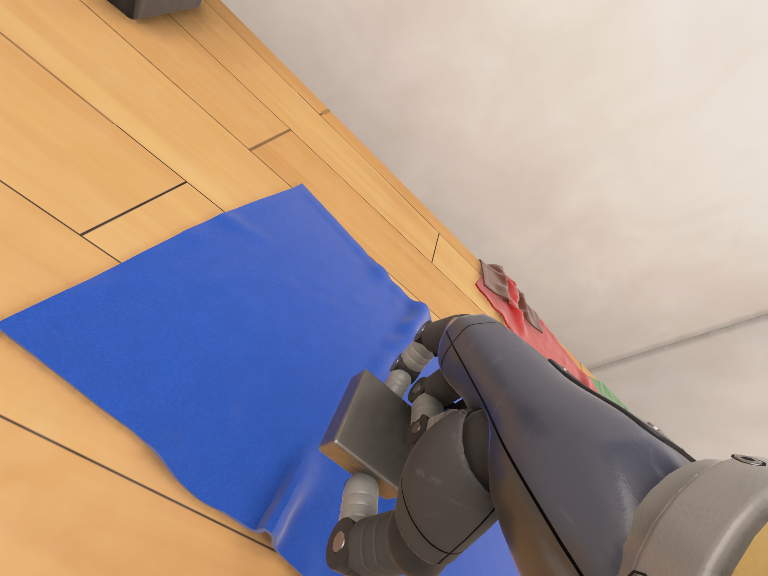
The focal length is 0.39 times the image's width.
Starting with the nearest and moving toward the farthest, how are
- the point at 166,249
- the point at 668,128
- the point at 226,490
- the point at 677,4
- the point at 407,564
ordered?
the point at 407,564
the point at 226,490
the point at 166,249
the point at 677,4
the point at 668,128

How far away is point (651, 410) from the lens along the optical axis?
5.127ft

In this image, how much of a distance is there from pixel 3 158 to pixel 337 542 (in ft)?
1.305

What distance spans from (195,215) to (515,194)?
1379 millimetres

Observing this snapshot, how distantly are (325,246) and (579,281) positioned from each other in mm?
1570

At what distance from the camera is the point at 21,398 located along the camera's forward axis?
21.0 centimetres

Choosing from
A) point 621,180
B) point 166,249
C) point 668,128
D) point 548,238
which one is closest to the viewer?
point 166,249

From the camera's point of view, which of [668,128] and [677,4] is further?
[668,128]

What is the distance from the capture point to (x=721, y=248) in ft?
4.415

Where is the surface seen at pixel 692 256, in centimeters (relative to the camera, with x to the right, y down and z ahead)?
(136.5, -13.9, 139.5)

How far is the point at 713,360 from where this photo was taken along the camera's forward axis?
150.5 cm

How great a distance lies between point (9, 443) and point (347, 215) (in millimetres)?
454

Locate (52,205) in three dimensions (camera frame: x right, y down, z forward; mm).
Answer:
(-289, -72, 275)

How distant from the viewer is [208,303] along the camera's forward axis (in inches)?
12.47

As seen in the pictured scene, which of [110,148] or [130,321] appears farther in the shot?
[110,148]

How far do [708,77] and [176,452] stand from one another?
1679mm

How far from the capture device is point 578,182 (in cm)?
132.9

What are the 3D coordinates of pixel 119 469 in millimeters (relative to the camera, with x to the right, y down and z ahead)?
(-187, 129, 223)

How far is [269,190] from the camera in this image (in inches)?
18.02

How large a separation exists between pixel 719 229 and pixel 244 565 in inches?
74.35

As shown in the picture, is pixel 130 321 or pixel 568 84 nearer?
pixel 130 321

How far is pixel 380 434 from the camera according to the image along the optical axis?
156mm

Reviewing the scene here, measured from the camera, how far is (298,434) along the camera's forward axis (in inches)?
12.28
